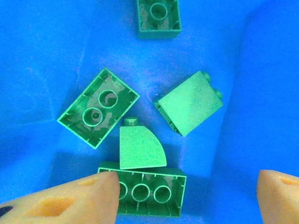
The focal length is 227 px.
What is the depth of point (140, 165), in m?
0.152
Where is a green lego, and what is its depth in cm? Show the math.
Pixel: (189, 104)
Edge pixels: (178, 85), (203, 121)
Apparent size = √((203 − 178)² + (121 − 85)²) = 44 px
Physical size ≈ 3.1 cm
Distance = focal length × physical size / apparent size = 227 × 3.1 / 44 = 16.0 cm
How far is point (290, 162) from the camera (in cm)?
11.5
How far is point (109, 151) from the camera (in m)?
0.177
